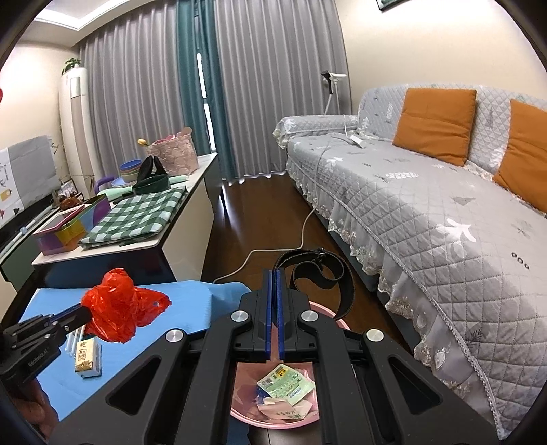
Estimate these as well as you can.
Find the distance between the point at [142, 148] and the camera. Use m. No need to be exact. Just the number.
1.85

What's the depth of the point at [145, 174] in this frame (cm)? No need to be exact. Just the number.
69

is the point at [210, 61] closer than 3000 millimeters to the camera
Yes.

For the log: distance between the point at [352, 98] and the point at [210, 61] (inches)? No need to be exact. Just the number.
61

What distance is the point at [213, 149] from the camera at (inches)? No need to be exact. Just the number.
80

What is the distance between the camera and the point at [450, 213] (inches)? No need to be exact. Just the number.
12

